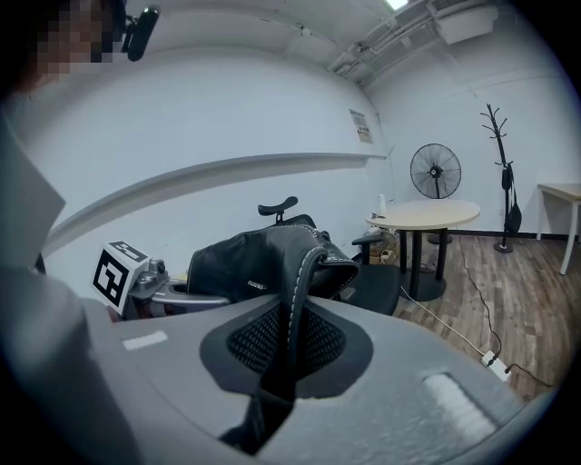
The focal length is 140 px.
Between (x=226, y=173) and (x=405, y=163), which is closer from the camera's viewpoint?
(x=226, y=173)

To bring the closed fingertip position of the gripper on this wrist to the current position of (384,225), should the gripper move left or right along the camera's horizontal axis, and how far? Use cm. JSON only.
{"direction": "right", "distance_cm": 62.3}

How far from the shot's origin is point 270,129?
1035mm

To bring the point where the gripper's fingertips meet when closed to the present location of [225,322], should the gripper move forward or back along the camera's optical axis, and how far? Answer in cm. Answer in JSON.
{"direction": "back", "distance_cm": 4.3}

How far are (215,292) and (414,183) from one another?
249.7cm

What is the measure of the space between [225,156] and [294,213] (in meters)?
0.795

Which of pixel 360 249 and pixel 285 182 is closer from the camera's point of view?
pixel 285 182

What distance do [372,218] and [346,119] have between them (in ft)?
4.706

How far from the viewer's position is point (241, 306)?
0.262 feet

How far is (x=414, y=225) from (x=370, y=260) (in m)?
1.136

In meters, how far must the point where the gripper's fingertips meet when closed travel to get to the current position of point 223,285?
0.106

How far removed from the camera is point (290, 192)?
1310 mm

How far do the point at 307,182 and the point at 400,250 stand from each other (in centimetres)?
122.1

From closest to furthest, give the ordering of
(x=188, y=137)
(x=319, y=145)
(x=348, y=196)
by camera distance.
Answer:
1. (x=188, y=137)
2. (x=319, y=145)
3. (x=348, y=196)

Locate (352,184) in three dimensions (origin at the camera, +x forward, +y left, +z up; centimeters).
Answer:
(170.5, -83.1, 61.6)

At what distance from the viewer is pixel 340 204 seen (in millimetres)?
1623

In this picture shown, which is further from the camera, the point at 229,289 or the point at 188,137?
the point at 188,137

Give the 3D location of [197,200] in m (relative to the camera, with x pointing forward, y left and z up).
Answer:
(0.951, 0.744, 0.240)

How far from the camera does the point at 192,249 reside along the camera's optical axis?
95.3 cm

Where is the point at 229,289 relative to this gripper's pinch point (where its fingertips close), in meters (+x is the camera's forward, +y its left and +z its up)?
(0.058, 0.075, -0.025)

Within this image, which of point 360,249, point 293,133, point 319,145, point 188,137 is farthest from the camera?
point 360,249

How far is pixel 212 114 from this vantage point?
0.819 m

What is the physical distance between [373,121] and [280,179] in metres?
2.061

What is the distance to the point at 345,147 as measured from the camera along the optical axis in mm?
1426

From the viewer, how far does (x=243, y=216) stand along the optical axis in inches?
44.43

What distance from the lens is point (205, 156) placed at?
836 mm

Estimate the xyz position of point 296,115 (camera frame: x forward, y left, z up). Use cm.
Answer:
(113.5, -5.3, 115.0)
